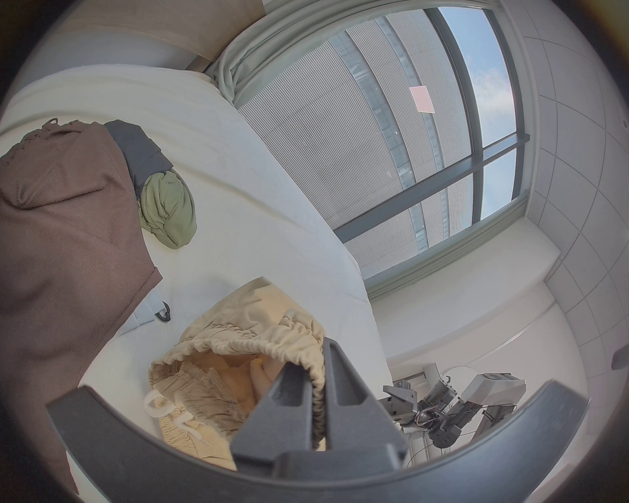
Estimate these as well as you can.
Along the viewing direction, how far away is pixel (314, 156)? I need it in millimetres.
Close to 1104 mm.
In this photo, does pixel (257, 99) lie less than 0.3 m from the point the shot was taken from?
no
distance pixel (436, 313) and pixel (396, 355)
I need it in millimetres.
It's about 670 mm.
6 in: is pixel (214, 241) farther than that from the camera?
yes
